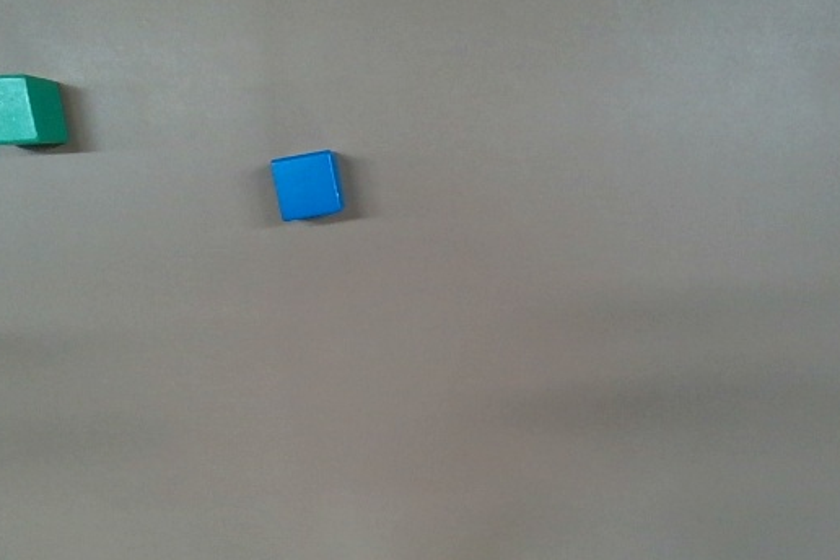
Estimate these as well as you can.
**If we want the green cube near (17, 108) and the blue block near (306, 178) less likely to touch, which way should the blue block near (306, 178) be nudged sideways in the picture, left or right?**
right

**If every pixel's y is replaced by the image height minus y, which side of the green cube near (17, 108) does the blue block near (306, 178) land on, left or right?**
right

